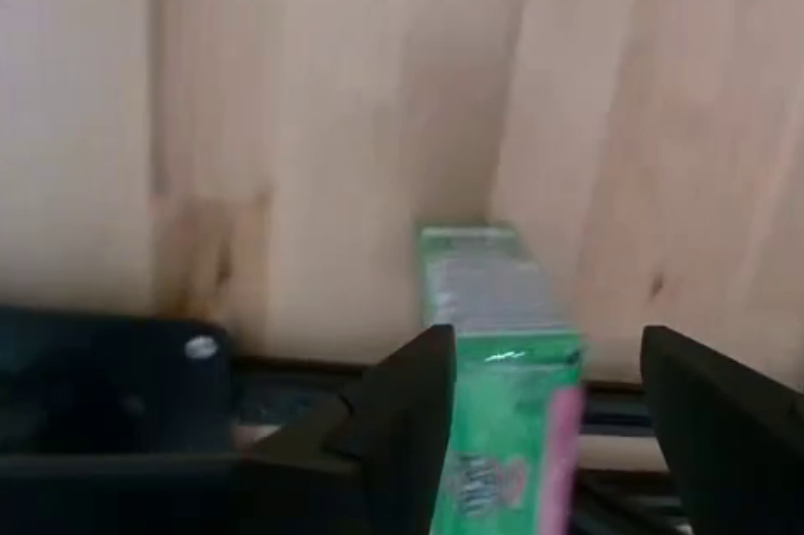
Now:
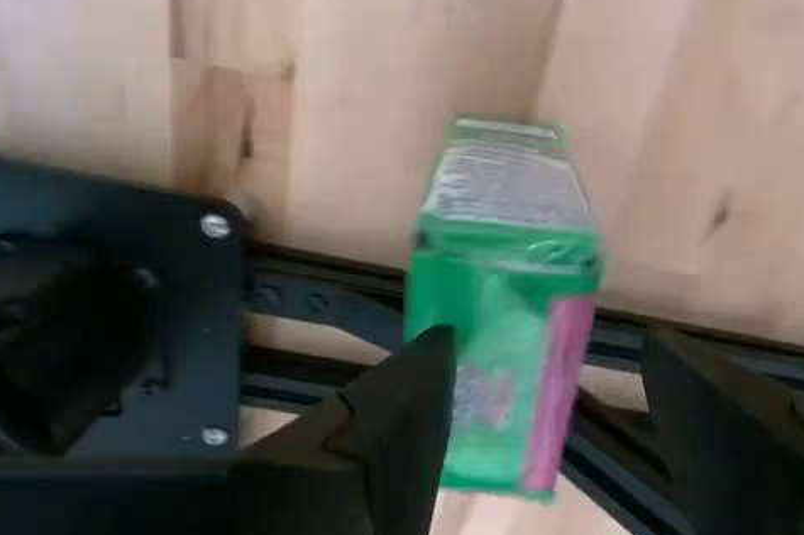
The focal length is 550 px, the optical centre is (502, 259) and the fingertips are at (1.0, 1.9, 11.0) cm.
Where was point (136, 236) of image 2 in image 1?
[121, 367]
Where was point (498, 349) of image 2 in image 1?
[507, 441]
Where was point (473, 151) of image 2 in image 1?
[452, 265]
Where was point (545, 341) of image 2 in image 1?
[545, 430]
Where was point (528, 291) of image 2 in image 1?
[520, 388]
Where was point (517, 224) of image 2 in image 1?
[503, 332]
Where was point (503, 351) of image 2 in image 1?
[511, 442]
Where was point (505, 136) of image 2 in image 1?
[471, 242]
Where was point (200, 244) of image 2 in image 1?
[186, 367]
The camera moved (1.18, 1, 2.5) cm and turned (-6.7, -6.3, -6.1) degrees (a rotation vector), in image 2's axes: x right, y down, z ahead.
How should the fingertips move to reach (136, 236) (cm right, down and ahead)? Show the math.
Same point in image 1: (121, 367)
Lens distortion: small
Corrected for the turn = (121, 367) rotated by (6.7, 6.3, 6.1) degrees = (203, 262)
Disparity in x = 203 - 136 = 67 px
Pixels from centre = 203 - 502 = -299 px
Depth = (focal length * move right - pixels from centre * move ahead) / disparity = (550 * 1.18 - (-299) * 2.5) / 67 = (649 - (-747.5)) / 67 = 1396.5 / 67 = 20.8 cm
Right of the camera ≈ -14.0 cm
Down from the camera ≈ -0.9 cm
Offset = (right, down, depth) - fingertips = (-14.0, -0.9, 20.8) - (1.0, 1.9, 11.0) = (-15.0, -2.8, 9.8) cm
If I closed now, would that point be between the fingertips? no
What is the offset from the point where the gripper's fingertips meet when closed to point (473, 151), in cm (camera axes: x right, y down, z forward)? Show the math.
Same point in image 1: (452, 265)
Lens distortion: small
Corrected for the turn = (452, 265) rotated by (6.7, 6.3, 6.1) degrees = (516, 198)
Disparity in y = 198 - 151 = 47 px
Pixels from centre = 198 - 259 = -61 px
Depth = (focal length * move down - pixels from centre * move ahead) / disparity = (550 * 1 - (-61) * 2.5) / 47 = (550 - (-152.5)) / 47 = 702.5 / 47 = 14.9 cm
Right of the camera = (x - centre x) * depth / focal length = (473 - 502) * 14.9 / 550 = -0.8 cm
Down from the camera = (y - centre y) * depth / focal length = (151 - 259) * 14.9 / 550 = -2.9 cm
Offset = (right, down, depth) - fingertips = (-0.8, -2.9, 14.9) - (1.0, 1.9, 11.0) = (-1.8, -4.8, 3.9) cm
If I closed now, would that point be between the fingertips? no
